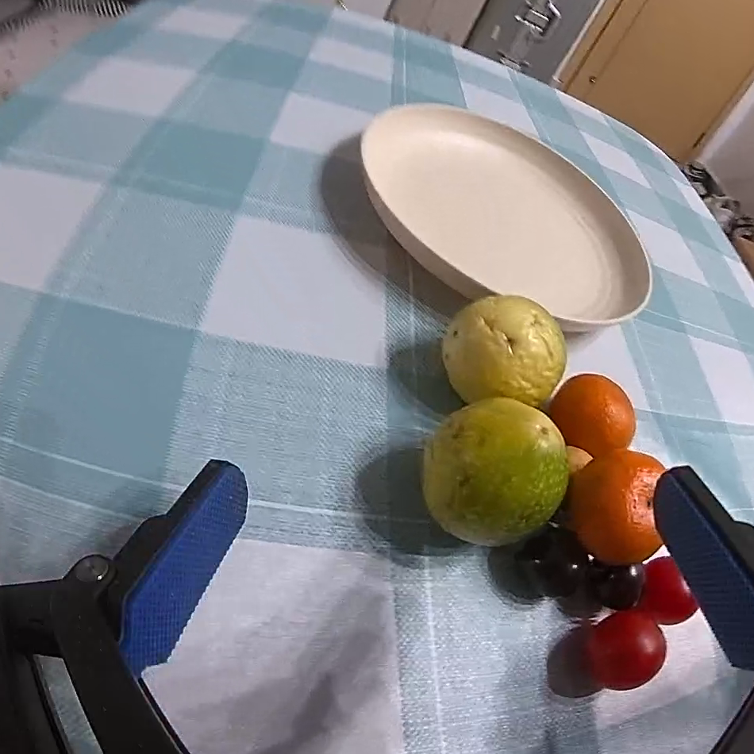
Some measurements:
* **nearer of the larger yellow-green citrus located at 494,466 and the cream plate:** the larger yellow-green citrus
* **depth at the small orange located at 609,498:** 14.8 cm
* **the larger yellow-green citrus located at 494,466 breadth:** 4.7 cm
